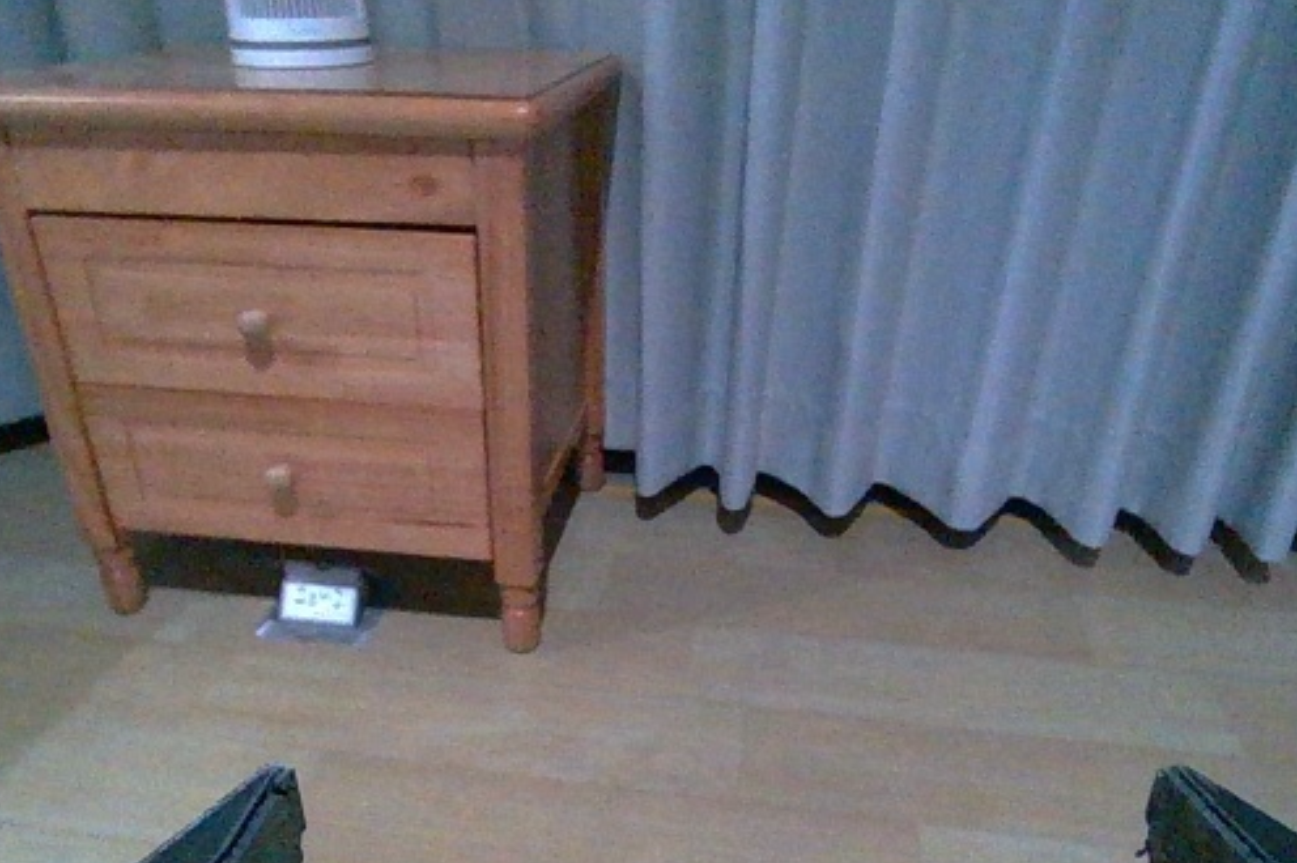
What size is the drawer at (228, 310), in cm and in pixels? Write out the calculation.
Actual size ≈ 36.7 cm
Edge pixels: (55, 303), (476, 321)
Apparent size = √((476 − 55)² + (321 − 303)²) = 421 px
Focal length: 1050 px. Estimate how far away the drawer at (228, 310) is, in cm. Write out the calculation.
Distance = focal length × actual size / apparent size = 1050 × 36.7 / 421 = 91.5 cm
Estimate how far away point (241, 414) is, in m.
0.901
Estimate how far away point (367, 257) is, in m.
0.823
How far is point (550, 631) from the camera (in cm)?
107.8
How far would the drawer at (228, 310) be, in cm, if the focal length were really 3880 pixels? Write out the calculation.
Distance = focal length × actual size / apparent size = 3880 × 36.7 / 421 = 338.2 cm
